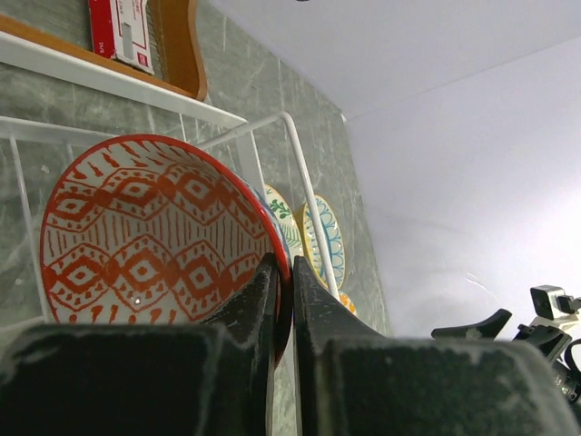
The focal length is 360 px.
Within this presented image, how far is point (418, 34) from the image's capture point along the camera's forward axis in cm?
61.2

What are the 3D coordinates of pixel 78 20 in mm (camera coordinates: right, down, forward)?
(-156, -148, 260)

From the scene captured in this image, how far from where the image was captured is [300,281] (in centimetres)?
11.1

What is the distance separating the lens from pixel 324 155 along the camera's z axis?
0.698 m

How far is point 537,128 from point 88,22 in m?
0.834

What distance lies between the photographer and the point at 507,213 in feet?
2.528

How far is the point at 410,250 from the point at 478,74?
1.417ft

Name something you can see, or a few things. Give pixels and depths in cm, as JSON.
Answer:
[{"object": "red-patterned bowl", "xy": [136, 236], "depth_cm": 17.3}]

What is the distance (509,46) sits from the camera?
71.3cm

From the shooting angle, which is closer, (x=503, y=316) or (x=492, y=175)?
(x=503, y=316)

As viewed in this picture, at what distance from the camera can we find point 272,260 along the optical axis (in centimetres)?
13.3

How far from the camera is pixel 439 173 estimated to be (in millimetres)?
835

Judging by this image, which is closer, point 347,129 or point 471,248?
point 471,248

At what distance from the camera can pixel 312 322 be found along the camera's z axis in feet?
0.267

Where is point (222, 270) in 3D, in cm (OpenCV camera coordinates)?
(-3.3, 2.4, 17.4)

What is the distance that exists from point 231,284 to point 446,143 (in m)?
0.797

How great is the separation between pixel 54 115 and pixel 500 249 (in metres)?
0.835

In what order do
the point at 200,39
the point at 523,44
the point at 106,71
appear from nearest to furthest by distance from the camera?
the point at 106,71
the point at 200,39
the point at 523,44
